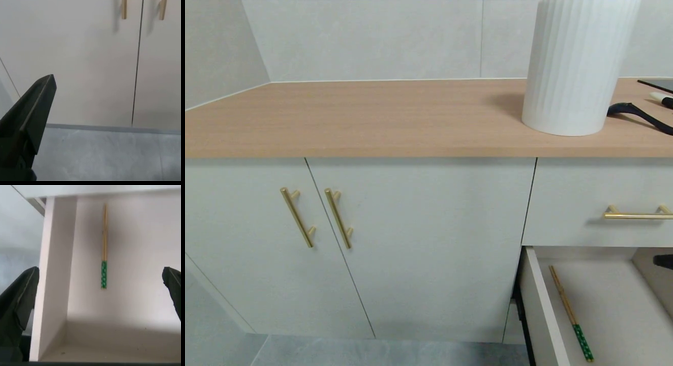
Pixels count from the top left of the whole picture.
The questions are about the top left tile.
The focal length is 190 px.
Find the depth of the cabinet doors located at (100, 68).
About 20.1 inches.

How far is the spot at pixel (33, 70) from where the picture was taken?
Roughly 21.7 inches.

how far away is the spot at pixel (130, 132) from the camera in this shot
Somewhere near 31.7 inches.

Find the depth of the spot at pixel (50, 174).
The camera is 28.3 inches from the spot at pixel (50, 174).

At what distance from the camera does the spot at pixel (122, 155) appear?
That's 29.1 inches.

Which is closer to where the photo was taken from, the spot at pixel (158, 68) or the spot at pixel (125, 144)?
the spot at pixel (158, 68)

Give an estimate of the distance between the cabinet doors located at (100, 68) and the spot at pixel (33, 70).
The distance is about 7.5 inches.

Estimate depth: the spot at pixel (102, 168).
The depth is 28.1 inches.

